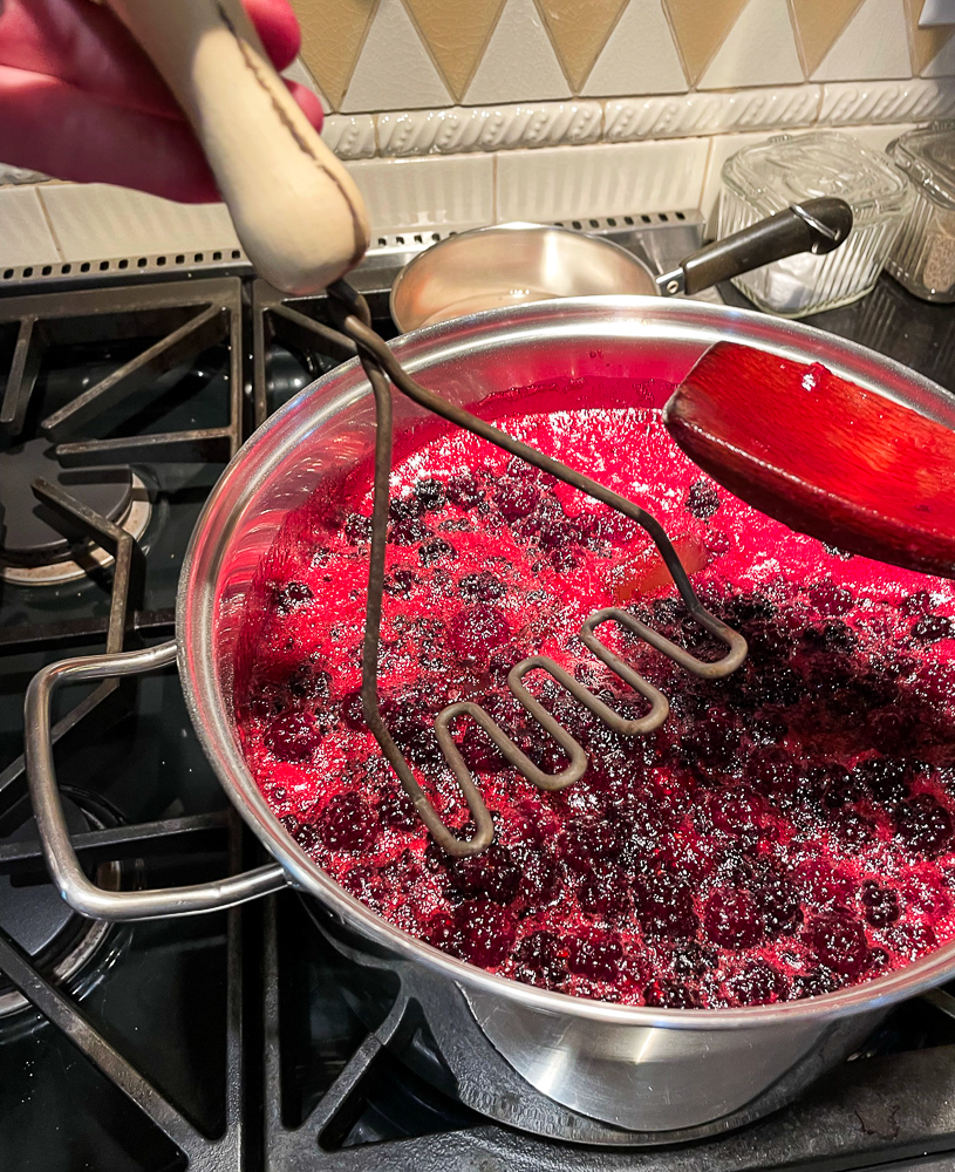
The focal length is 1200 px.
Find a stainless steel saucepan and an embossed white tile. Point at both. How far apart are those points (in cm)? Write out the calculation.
Stainless steel saucepan: at (592, 264), depth ≈ 81.7 cm
Embossed white tile: at (488, 129), depth ≈ 81.5 cm
Gap in the image plane ≈ 11.5 cm
Depth gap = 81.7 - 81.5 = 0.2 cm
Distance = sqrt(gap in the image plane^2 + depth gap^2) = sqrt(11.5^2 + 0.2^2) = 11.5 cm
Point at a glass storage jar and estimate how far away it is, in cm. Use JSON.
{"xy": [800, 182], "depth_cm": 80.1}
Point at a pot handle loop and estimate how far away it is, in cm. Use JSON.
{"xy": [58, 823], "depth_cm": 49.6}
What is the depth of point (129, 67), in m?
0.526
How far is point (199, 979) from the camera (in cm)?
58.0
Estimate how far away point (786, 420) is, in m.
0.583
